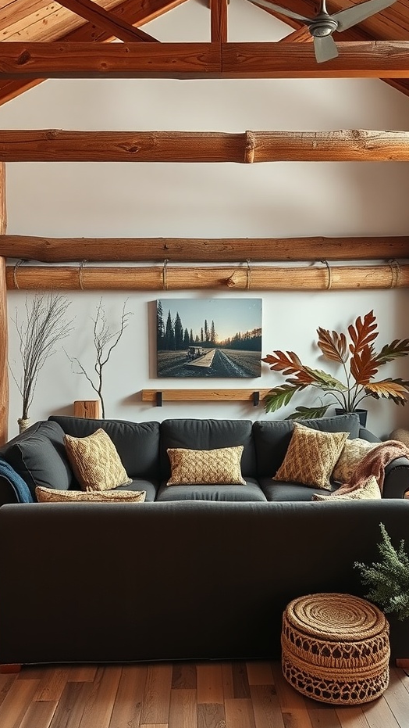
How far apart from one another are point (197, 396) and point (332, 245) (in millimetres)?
1797

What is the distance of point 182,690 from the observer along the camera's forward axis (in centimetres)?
302

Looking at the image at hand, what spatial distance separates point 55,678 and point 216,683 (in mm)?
717

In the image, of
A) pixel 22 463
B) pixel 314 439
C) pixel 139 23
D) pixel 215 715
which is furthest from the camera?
pixel 139 23

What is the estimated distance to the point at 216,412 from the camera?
6.38 metres

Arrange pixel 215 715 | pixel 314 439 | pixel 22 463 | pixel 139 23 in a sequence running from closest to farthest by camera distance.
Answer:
pixel 215 715, pixel 22 463, pixel 314 439, pixel 139 23

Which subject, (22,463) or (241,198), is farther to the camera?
(241,198)

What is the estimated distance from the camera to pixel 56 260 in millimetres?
6108

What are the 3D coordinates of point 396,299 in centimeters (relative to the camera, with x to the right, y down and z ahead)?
(173, -58, 631)

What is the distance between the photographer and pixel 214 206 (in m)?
6.29

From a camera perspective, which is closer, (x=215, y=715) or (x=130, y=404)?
(x=215, y=715)

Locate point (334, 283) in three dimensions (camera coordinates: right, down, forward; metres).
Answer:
(1.15, -0.71, 6.17)

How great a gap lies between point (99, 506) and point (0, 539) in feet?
1.52

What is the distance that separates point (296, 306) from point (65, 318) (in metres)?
2.10

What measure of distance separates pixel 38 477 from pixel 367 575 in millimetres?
2111

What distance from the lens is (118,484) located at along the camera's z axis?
499 centimetres

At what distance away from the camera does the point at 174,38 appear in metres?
6.15

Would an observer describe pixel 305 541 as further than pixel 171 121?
No

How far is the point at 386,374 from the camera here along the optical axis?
6.36 meters

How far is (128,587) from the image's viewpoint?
3.16 metres

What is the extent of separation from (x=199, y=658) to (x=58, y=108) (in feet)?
16.0

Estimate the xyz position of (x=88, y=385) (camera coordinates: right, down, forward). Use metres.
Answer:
(-1.05, 0.19, 6.33)

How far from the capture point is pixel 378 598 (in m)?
3.00
